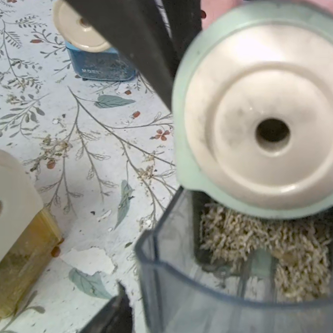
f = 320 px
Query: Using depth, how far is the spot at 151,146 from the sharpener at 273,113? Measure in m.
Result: 0.193
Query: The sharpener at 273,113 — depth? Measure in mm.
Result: 72
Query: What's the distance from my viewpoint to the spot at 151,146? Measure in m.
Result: 0.262
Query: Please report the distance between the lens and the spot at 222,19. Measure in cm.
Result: 7.5
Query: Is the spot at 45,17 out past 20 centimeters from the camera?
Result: yes
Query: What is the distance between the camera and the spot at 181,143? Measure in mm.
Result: 92
